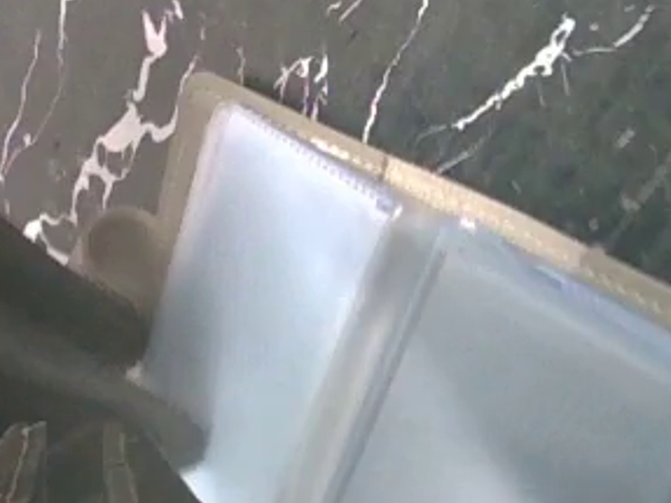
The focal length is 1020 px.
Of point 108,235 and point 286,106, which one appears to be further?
point 108,235

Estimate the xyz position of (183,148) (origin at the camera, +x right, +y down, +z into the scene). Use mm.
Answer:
(-38, -25, 251)

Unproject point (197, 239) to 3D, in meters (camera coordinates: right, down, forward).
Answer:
(-0.033, -0.003, 0.241)

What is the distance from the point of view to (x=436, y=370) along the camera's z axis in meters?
0.187

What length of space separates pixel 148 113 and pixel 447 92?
8.9cm

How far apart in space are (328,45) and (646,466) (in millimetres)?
106

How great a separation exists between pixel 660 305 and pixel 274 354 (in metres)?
0.076

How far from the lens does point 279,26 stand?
0.751ft

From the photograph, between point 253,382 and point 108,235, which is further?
point 108,235

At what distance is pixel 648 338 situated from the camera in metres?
0.169

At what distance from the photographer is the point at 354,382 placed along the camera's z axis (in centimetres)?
20.1

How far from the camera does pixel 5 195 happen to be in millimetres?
307

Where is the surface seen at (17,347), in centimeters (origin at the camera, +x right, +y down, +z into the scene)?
(-5.7, 1.7, 17.7)

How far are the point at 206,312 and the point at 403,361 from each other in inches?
2.42

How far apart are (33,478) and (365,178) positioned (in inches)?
4.53

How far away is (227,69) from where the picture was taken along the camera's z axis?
24.0cm

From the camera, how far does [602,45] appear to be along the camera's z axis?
183 mm

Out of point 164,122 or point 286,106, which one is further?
point 164,122

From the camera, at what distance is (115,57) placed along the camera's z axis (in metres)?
0.268

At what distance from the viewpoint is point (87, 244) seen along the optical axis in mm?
275

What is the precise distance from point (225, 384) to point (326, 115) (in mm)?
63
